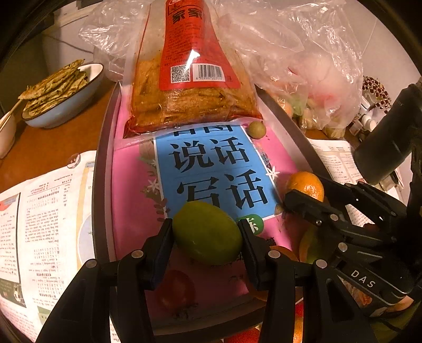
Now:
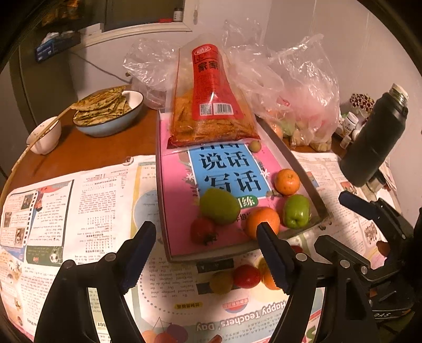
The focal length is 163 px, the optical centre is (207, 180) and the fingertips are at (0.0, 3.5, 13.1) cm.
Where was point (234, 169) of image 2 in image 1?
[226, 168]
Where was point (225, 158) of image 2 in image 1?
[212, 150]
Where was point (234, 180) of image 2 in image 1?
[225, 188]
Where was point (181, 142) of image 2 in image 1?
[143, 127]
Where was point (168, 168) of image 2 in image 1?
[121, 172]
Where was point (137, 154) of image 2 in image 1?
[86, 150]
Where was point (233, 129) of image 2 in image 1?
[223, 103]
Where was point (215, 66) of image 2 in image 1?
[198, 15]
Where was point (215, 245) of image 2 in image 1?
[195, 311]
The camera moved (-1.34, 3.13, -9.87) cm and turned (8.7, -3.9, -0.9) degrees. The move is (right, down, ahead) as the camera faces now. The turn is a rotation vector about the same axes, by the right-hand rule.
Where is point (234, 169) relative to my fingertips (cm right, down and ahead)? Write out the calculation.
Match in image 1: (226, 168)
Lens distortion: small
Corrected for the turn = (226, 168) rotated by (-8.7, 3.9, 0.9) degrees = (237, 193)
Disparity in y = 193 − 169 = 24 px
Pixels from centre = 193 − 180 = 13 px
Depth = (focal length × move down − pixels from centre × move ahead) / disparity = (163 × 3.13 − 13 × (-9.87)) / 24 = (510.19 − (-128.31)) / 24 = 638.5 / 24 = 26.6 cm
Right of the camera = (x − centre x) × depth / focal length = (234 − 207) × 26.6 / 163 = 4.4 cm
Down from the camera = (y − centre y) × depth / focal length = (169 − 180) × 26.6 / 163 = -1.8 cm
From the fingertips = (right, down, depth) − fingertips = (4.4, -1.8, 26.6) − (0.0, 3.5, 13.1) = (4.4, -5.3, 13.5) cm
Is that point where the fingertips would close? no
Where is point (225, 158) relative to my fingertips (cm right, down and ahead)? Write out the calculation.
Match in image 1: (212, 150)
Lens distortion: small
Corrected for the turn = (212, 150) rotated by (-8.7, 3.9, 0.9) degrees = (223, 175)
Disparity in y = 175 − 158 = 17 px
Pixels from centre = 175 − 180 = -5 px
Depth = (focal length × move down − pixels from centre × move ahead) / disparity = (163 × 3.13 − (-5) × (-9.87)) / 17 = (510.19 − 49.35) / 17 = 460.84 / 17 = 27.1 cm
Right of the camera = (x − centre x) × depth / focal length = (225 − 207) × 27.1 / 163 = 3.0 cm
Down from the camera = (y − centre y) × depth / focal length = (158 − 180) × 27.1 / 163 = -3.7 cm
From the fingertips = (right, down, depth) − fingertips = (3.0, -3.7, 27.1) − (0.0, 3.5, 13.1) = (3.0, -7.2, 14.0) cm
Is that point where the fingertips would close? no
